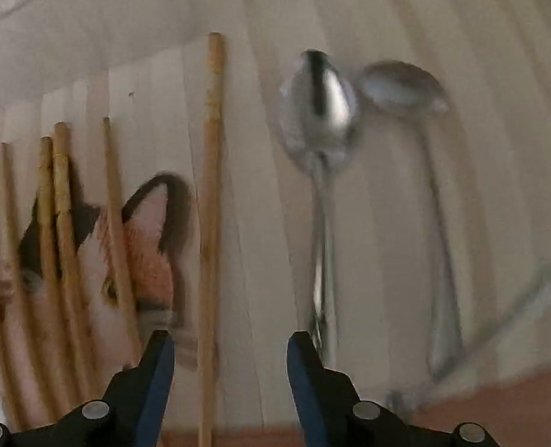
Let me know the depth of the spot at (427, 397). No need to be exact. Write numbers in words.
Sixteen centimetres.
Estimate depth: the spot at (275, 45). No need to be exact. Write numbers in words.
Nineteen centimetres.
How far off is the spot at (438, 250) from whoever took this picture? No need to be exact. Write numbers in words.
Seventeen centimetres.
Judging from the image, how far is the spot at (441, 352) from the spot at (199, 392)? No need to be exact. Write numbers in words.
Twelve centimetres.
